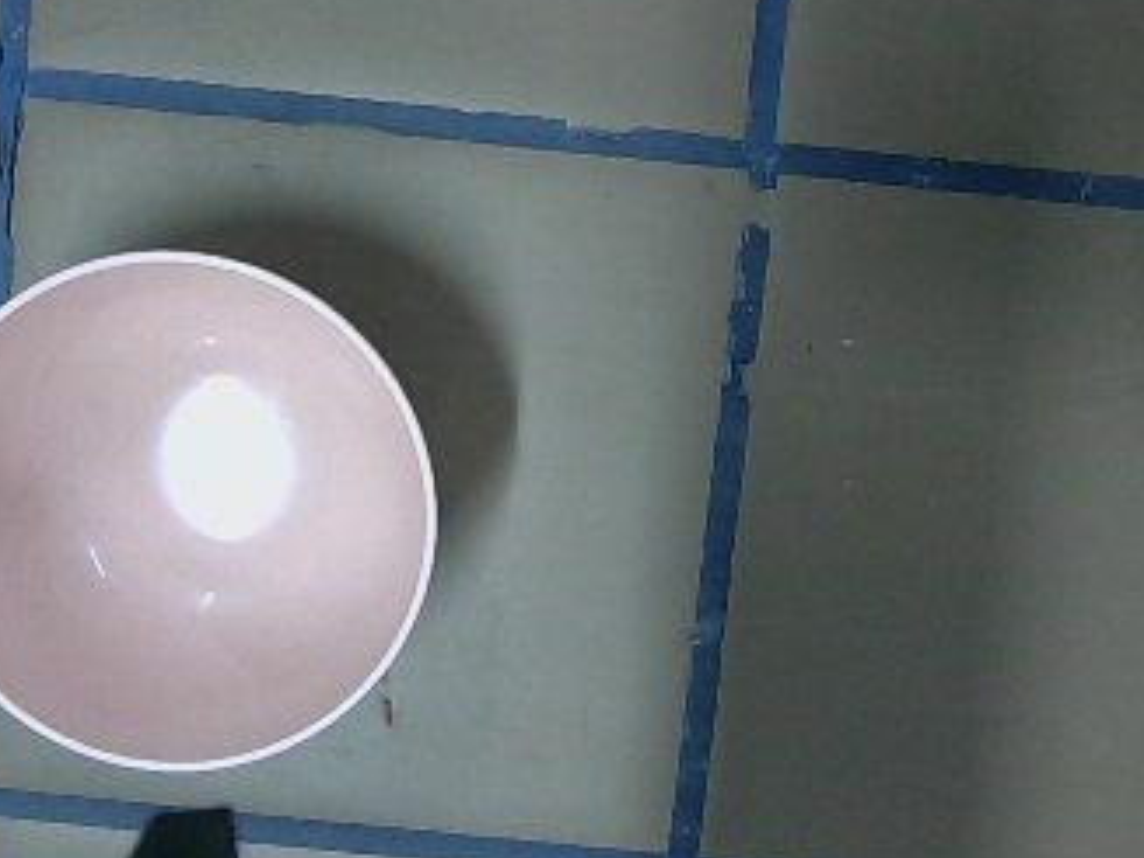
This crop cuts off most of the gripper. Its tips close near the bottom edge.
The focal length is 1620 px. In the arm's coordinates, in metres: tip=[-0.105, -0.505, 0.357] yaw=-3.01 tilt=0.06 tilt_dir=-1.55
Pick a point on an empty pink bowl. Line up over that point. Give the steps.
Empty pink bowl: at (169, 506)
Spot straight below the gripper: (638, 382)
Gap right in the picture ≈ -0.150 m
Gap up in the picture ≈ -0.036 m
Picture right, in the arm's axes = (cos(yaw), sin(yaw)) = (cos(-3.01), sin(-3.01)) = (-0.991, -0.131)
Picture up, in the arm's axes = (-sin(yaw), cos(yaw)) = (0.131, -0.991)
Move = gap right × picture right + gap up × picture up = -0.150 × (-0.991, -0.131) + (-0.036) × (0.131, -0.991) = (0.144, 0.055) m
Goal = tip + move = (-0.105, -0.505) + (0.144, 0.055) = (0.039, -0.450) m
Length of the move = √(0.144² + 0.055²) = 0.154 m
Lined up before moving (within 0.02 m)? 0.154 ≥ 0.02, so no
